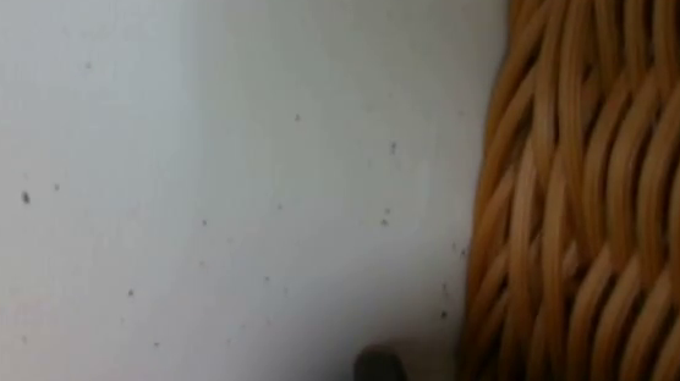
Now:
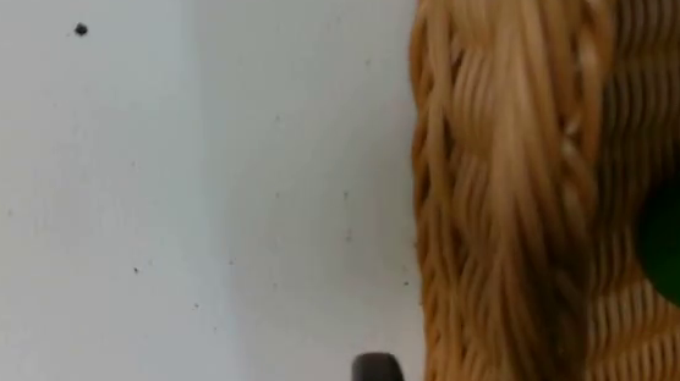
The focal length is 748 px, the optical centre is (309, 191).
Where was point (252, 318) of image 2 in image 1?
[211, 338]
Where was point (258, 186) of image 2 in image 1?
[265, 94]
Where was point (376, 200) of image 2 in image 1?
[432, 169]
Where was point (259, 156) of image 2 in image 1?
[277, 40]
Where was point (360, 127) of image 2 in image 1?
[434, 37]
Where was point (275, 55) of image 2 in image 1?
out of view
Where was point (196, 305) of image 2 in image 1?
[117, 299]
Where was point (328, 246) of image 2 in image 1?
[350, 231]
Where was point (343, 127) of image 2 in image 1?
[411, 29]
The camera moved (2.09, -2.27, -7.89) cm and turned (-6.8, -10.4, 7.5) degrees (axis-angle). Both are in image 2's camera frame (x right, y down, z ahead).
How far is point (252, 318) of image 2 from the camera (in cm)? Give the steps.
In image 1: (211, 338)
Lens distortion: small
Corrected for the turn = (211, 338) rotated by (6.8, 10.4, -7.5) degrees = (361, 249)
Shift in x = 361 − 252 = 109 px
Pixels from centre = 361 − 309 = 52 px
Depth = (focal length × move right − pixels from centre × move ahead) ÷ shift = (748 × 2.09 − 52 × (-7.89)) ÷ 109 = (1563.32 − (-410.28)) ÷ 109 = 1973.6 ÷ 109 = 18.1 cm
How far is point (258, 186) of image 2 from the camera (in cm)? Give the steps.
In image 1: (265, 94)
Lens distortion: small
Corrected for the turn = (265, 94) rotated by (6.8, 10.4, -7.5) degrees = (383, -1)
Shift in y = -1 − 186 = -187 px
Pixels from centre = -1 − 191 = -192 px
Depth = (focal length × move down − pixels from centre × move ahead) ÷ shift = (748 × (-2.27) − (-192) × (-7.89)) ÷ (-187) = (-1697.96 − 1514.88) ÷ (-187) = -3212.84 ÷ (-187) = 17.2 cm
